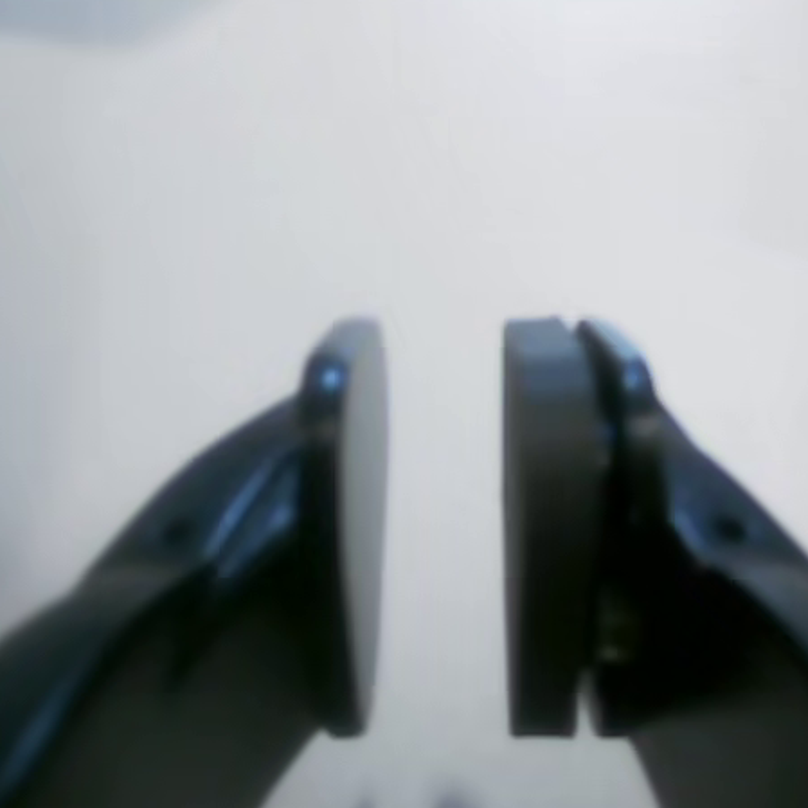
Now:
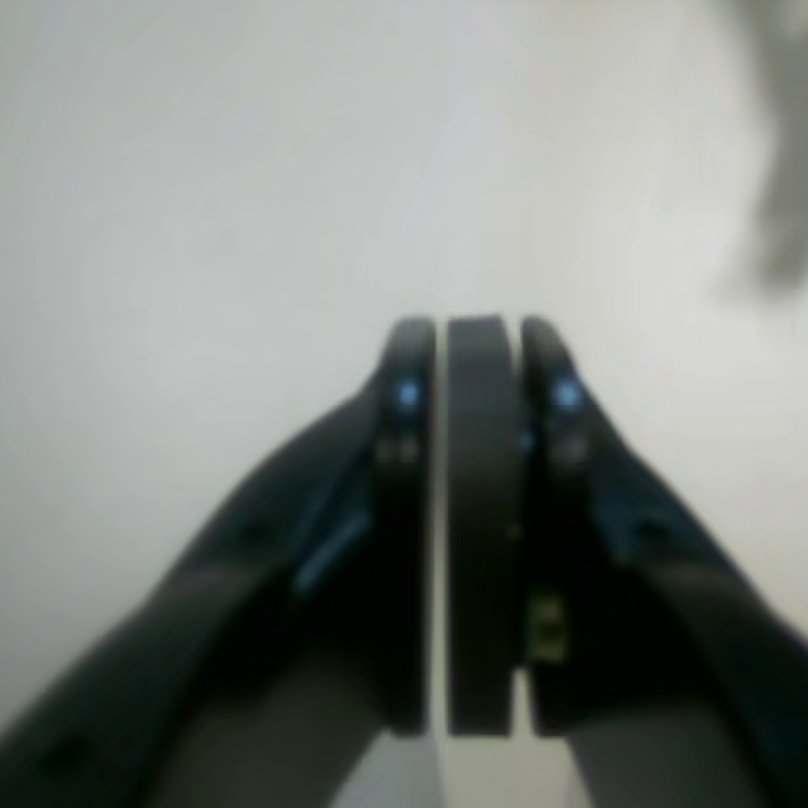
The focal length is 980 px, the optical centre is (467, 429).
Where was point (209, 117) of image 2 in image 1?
[141, 280]
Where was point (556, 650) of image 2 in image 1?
on the gripper
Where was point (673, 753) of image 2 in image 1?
on the gripper
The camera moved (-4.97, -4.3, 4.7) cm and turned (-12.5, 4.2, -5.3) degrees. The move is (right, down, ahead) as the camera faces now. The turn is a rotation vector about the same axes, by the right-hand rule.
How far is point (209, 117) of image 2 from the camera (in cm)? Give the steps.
Same point in image 1: (141, 280)
Lens distortion: small
With the camera's turn undone = (141, 280) rotated by (12.5, -4.2, 5.3) degrees = (62, 6)
Disparity in x = 62 − 209 = -147 px
Pixels from centre = 62 − 467 = -405 px
Depth = (focal length × move right − pixels from centre × move ahead) / disparity = (980 × (-4.97) − (-405) × 4.7) / (-147) = (-4870.6 − (-1903.5)) / (-147) = -2967.1 / (-147) = 20.2 cm
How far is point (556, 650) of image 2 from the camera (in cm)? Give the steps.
Same point in image 1: it moves with the camera, so can't triangulate
Depth ≈ 9.7 cm
